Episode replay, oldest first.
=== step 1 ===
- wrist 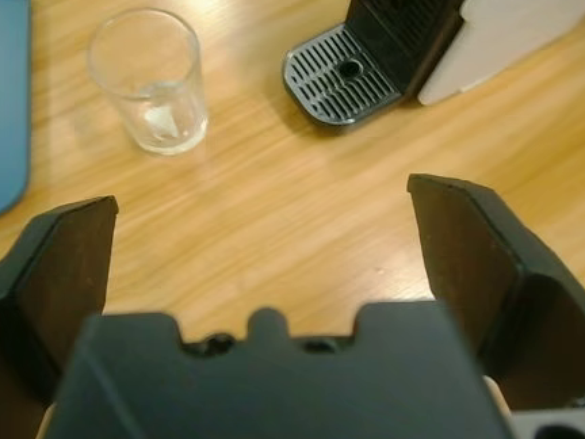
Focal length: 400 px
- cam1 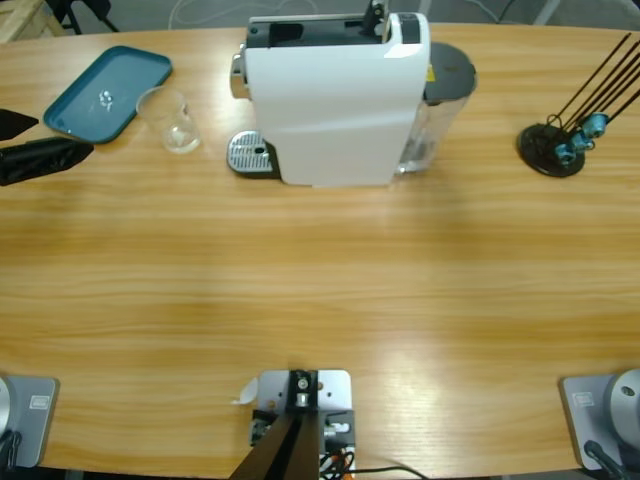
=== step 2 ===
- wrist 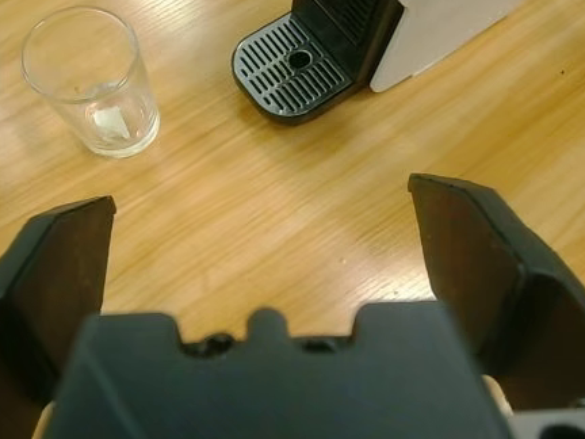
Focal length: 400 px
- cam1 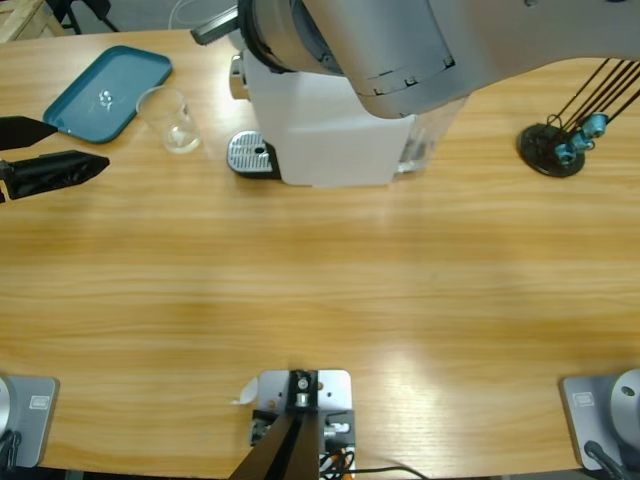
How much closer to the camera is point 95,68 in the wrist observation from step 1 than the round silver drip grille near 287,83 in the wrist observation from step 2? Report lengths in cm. 6.3
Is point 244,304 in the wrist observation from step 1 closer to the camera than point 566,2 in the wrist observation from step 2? yes
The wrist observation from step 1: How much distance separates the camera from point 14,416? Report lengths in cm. 7.1
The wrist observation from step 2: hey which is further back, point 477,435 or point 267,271 point 267,271
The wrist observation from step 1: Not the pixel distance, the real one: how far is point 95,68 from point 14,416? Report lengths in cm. 24.6
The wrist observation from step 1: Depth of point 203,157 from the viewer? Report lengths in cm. 32.7
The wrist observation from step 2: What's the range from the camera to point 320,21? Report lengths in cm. 31.7
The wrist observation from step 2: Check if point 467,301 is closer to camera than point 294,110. yes
